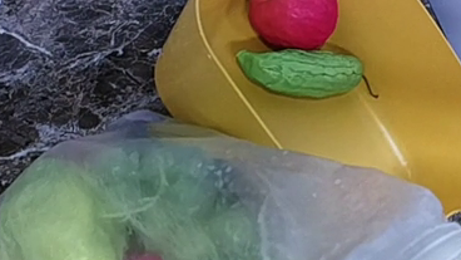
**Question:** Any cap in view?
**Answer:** no

